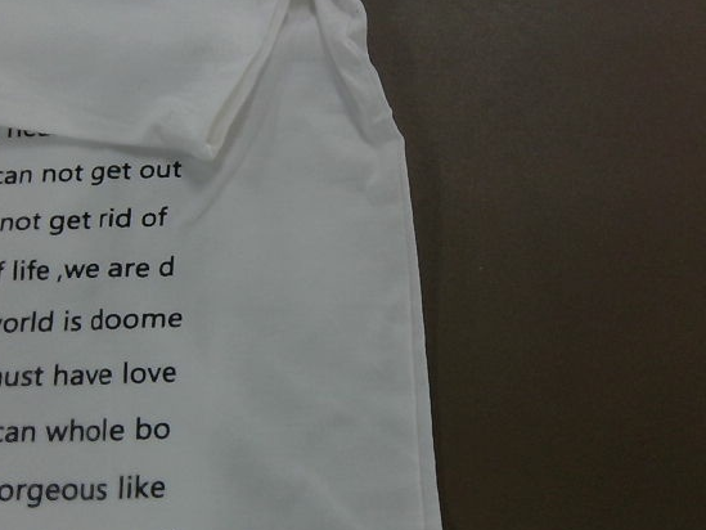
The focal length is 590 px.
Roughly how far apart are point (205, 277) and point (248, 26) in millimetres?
119

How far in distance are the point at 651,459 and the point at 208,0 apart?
279 millimetres

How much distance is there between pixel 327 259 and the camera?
0.842 ft

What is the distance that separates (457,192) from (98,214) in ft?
0.524

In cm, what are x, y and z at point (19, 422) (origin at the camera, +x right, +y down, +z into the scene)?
(-13.8, 6.5, 24.8)

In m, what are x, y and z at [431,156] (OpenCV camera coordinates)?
(0.035, -0.049, 0.267)

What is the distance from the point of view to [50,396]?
250 millimetres

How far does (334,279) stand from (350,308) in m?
0.014

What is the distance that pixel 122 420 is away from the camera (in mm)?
246

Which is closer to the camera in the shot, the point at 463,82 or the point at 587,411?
the point at 587,411

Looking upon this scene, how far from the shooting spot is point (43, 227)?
0.871 feet

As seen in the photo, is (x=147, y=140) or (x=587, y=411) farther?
(x=147, y=140)

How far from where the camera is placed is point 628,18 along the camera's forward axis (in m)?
0.277

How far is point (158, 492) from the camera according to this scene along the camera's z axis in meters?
0.240

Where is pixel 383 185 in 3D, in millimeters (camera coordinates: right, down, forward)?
(14, -35, 260)

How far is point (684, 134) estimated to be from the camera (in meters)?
0.264

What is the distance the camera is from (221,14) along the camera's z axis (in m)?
0.279

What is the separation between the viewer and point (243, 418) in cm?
24.4

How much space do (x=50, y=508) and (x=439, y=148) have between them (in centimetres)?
22.1

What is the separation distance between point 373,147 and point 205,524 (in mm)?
171
